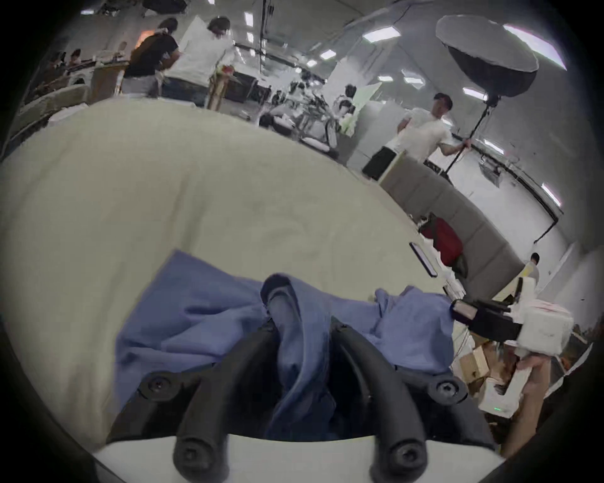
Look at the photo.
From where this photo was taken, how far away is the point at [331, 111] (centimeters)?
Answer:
227.9 cm
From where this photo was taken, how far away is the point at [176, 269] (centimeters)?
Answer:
13.8 cm
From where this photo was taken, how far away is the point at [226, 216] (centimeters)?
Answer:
22.5 cm
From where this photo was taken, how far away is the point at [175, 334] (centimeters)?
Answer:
9.9 cm
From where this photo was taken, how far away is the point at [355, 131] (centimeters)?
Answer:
297.2 cm
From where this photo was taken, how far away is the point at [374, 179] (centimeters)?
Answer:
164.2 cm
